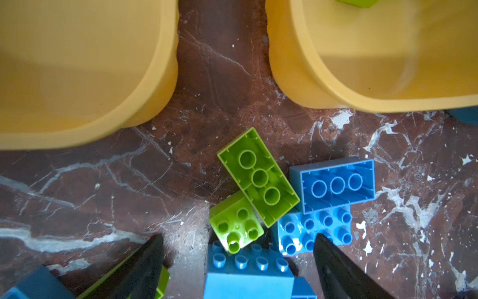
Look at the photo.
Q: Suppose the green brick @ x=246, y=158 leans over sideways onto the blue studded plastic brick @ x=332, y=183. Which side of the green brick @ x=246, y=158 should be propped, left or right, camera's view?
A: Right.
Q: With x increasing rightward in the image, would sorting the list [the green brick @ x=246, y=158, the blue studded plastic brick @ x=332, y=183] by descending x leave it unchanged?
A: No.
